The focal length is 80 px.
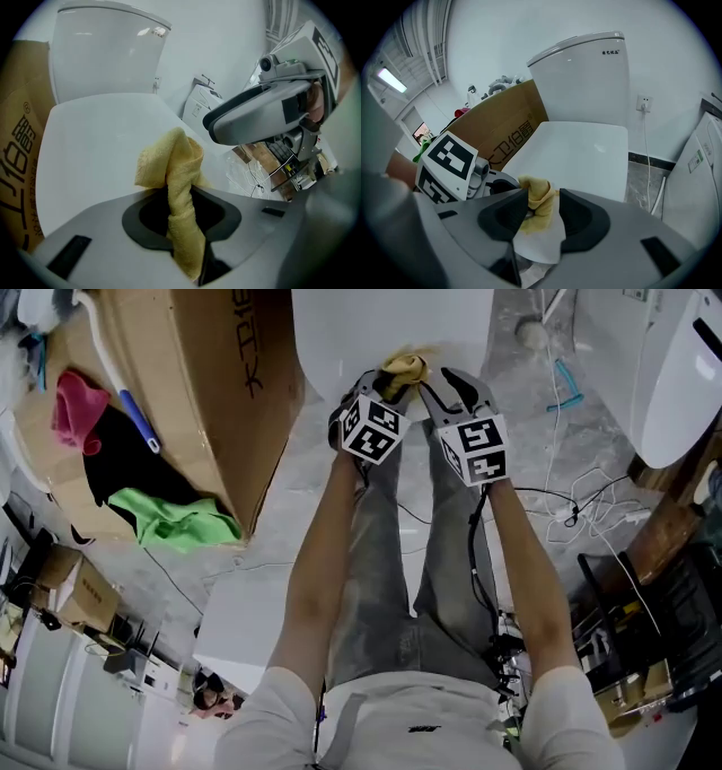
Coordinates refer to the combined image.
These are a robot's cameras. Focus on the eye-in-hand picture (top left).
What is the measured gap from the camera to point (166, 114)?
0.256m

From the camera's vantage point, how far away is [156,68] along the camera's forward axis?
0.854 ft

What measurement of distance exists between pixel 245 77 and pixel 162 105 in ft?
7.955

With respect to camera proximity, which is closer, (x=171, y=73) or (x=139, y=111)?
(x=139, y=111)

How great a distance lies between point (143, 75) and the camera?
0.827 ft

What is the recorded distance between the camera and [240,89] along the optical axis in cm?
166.2

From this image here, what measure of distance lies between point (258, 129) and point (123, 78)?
1.199 ft

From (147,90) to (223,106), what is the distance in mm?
335

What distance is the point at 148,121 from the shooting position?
20.6cm

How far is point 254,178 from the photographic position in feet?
3.288

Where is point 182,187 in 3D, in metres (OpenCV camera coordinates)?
(0.003, 0.050, 0.091)

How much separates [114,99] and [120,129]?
0.122 m

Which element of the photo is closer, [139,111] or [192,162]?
[192,162]

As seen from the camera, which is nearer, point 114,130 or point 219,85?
point 114,130

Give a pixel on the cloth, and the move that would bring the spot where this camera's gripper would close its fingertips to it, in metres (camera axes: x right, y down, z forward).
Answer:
[177, 180], offset (-0.011, -0.013, -0.018)

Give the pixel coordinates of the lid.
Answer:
(96, 147)

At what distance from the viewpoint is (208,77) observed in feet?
2.523

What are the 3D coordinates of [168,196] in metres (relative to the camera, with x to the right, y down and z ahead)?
(-0.015, 0.062, 0.091)

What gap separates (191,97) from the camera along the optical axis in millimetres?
734
